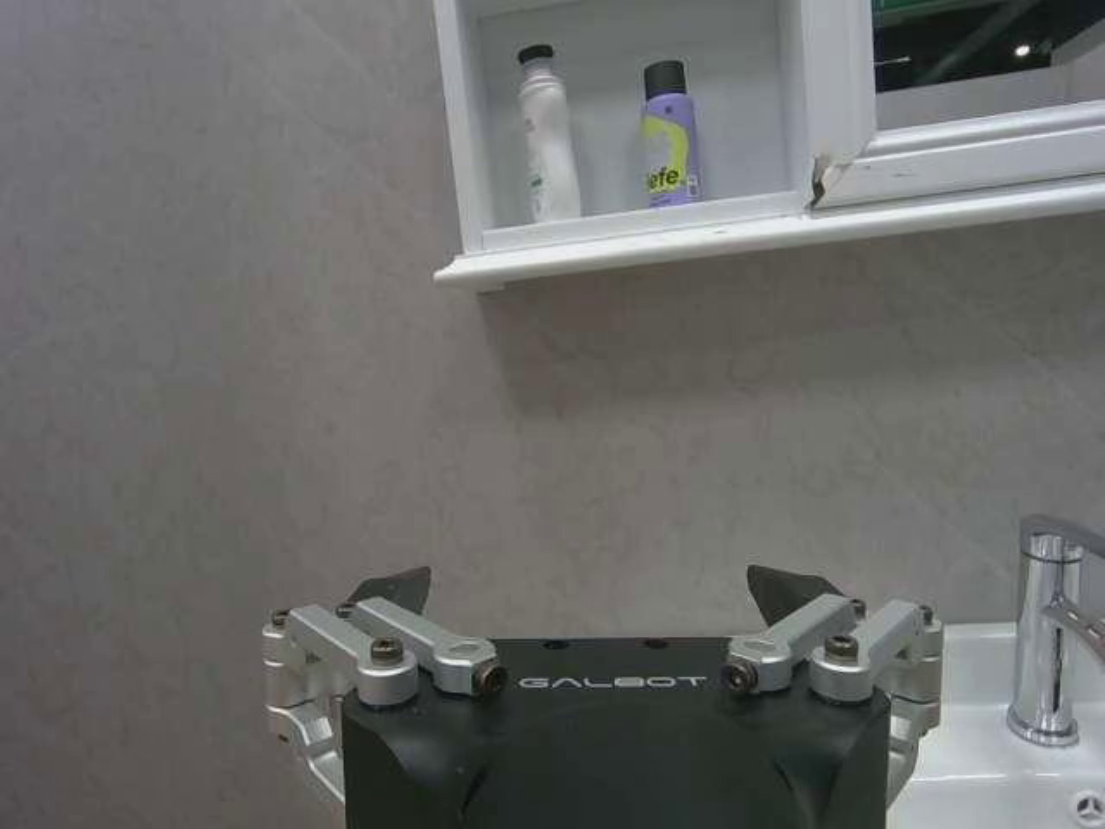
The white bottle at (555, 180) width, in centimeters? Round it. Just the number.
4
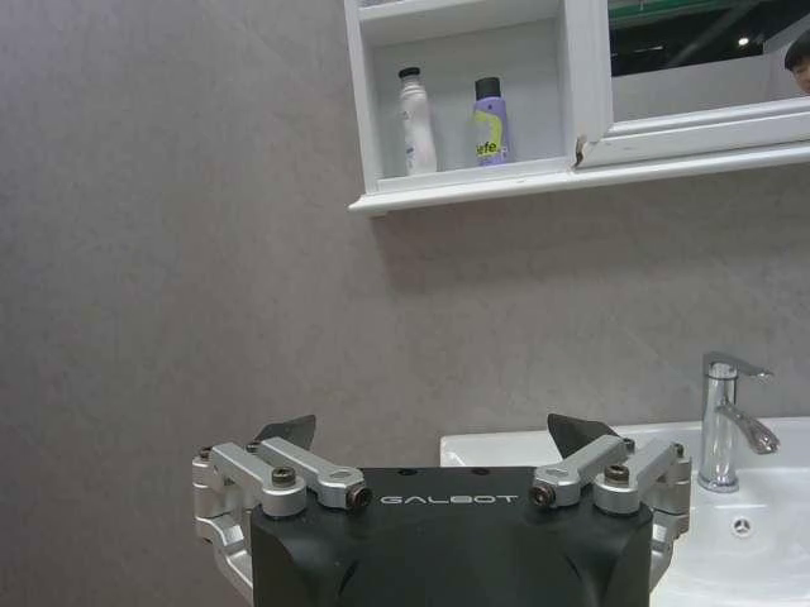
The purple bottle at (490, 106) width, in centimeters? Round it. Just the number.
4
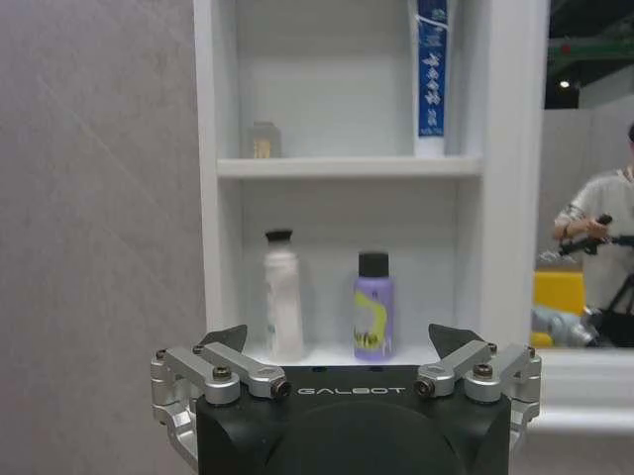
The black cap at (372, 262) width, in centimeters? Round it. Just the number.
3
